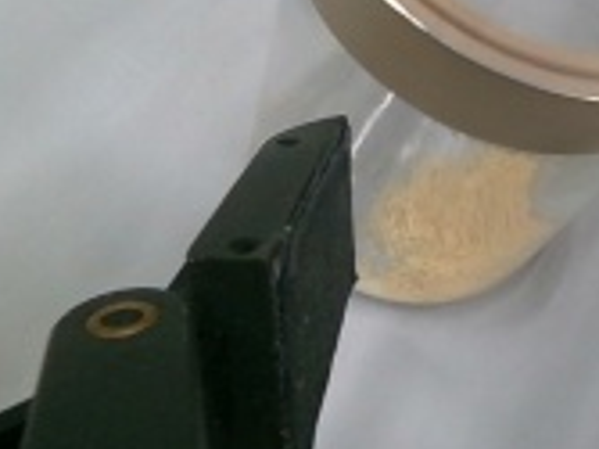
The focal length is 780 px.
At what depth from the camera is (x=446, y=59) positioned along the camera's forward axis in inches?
4.38

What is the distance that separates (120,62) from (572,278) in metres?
0.127

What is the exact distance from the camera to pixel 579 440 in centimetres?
17.8

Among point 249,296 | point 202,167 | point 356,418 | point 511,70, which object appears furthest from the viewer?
point 202,167

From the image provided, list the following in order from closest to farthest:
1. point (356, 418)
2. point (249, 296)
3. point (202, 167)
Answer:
1. point (249, 296)
2. point (356, 418)
3. point (202, 167)

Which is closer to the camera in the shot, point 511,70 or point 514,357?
point 511,70

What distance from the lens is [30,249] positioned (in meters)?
0.181

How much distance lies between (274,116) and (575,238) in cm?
8.6

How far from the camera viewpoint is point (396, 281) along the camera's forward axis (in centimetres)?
17.5

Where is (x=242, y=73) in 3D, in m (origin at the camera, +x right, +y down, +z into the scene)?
(-0.014, -0.039, 0.207)

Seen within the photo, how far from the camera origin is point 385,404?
0.177 metres

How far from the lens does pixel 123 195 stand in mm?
189

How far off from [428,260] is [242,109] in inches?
2.66

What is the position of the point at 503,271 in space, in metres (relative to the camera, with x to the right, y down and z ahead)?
(0.049, 0.011, 0.181)

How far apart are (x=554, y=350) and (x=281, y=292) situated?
0.130m

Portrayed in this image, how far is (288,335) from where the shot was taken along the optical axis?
0.078m

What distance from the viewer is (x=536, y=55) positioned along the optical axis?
11.0 cm

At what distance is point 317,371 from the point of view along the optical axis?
8.9 cm

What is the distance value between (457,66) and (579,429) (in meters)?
0.108

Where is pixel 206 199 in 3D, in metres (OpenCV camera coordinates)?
(-0.021, -0.006, 0.192)

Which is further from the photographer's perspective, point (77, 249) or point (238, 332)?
point (77, 249)

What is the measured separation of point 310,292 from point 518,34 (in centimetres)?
5.3

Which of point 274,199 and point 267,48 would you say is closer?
point 274,199
